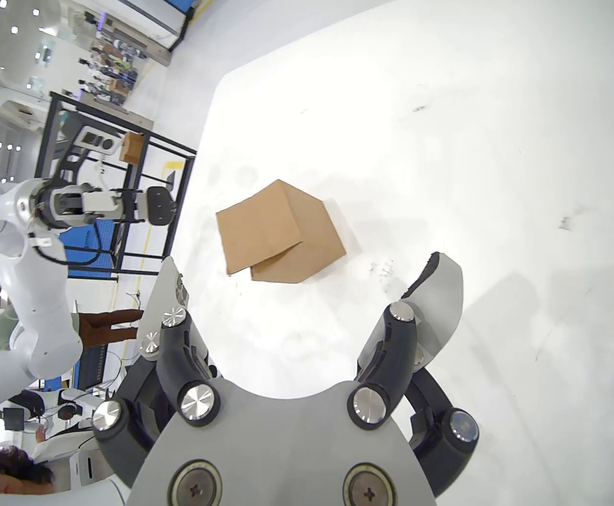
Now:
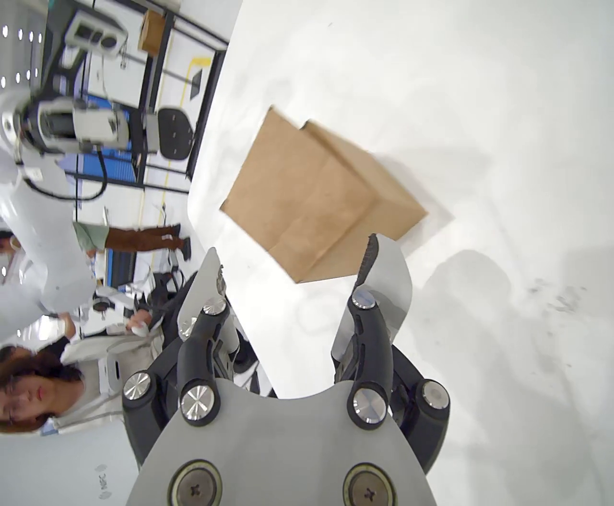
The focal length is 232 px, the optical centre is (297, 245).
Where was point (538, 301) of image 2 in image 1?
[377, 273]
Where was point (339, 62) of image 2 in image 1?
[266, 165]
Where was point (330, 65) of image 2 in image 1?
[261, 167]
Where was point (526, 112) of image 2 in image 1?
[351, 179]
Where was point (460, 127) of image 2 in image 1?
[326, 193]
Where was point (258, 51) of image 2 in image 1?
[217, 160]
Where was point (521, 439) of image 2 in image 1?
hidden
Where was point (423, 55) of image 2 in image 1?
[305, 159]
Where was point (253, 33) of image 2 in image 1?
[214, 149]
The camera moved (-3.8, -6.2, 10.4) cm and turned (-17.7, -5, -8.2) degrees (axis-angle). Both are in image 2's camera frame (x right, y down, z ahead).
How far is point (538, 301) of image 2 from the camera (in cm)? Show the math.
Match in image 1: (377, 273)
Lens distortion: too large to triangulate
Estimated depth ≈ 12.1 cm
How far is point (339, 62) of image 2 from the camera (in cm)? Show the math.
Match in image 1: (266, 165)
Lens distortion: too large to triangulate
Estimated depth ≈ 23.5 cm
